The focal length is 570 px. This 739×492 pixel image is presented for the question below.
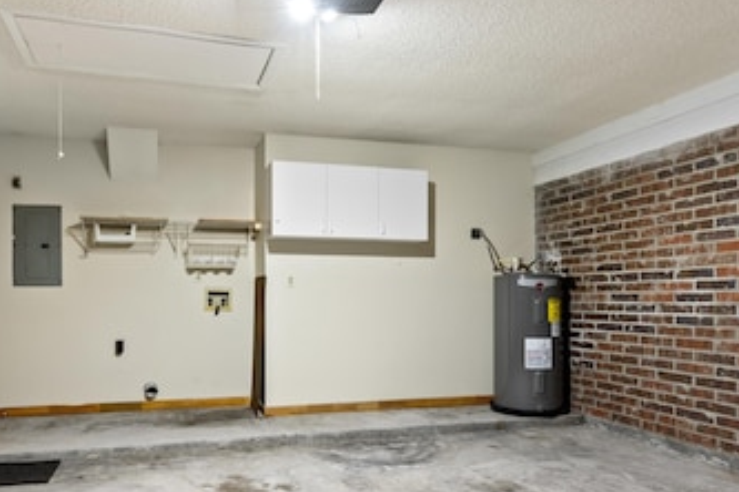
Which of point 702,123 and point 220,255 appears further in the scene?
point 220,255

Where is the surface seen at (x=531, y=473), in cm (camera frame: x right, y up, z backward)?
(102, -148, -366)

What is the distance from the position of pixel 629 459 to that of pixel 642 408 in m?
0.72

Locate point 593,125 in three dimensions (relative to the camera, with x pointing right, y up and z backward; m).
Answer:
(1.85, 0.99, -5.19)

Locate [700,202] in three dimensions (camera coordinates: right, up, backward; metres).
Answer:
(2.30, 0.27, -4.36)

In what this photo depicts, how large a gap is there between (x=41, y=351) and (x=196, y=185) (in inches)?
80.2

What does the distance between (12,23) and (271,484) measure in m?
2.92

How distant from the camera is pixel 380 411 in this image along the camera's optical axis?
5.15 m

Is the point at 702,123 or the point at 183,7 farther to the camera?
the point at 702,123

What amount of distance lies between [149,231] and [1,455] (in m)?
2.26

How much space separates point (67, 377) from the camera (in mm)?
4733

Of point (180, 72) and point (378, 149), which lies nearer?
point (180, 72)

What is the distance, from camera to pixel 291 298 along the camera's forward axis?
16.5 feet

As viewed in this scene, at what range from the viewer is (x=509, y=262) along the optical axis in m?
5.71

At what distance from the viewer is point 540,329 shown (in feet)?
17.1

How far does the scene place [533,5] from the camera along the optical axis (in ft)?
10.1

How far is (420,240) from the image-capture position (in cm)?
528

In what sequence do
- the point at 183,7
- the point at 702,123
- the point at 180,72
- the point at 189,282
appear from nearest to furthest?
the point at 183,7 → the point at 180,72 → the point at 702,123 → the point at 189,282

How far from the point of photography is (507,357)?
207 inches

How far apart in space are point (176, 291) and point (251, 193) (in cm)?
118

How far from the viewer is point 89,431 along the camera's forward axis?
4099 mm

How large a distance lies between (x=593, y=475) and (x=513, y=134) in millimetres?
2989

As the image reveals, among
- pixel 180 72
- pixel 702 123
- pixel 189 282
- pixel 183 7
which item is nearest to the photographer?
pixel 183 7
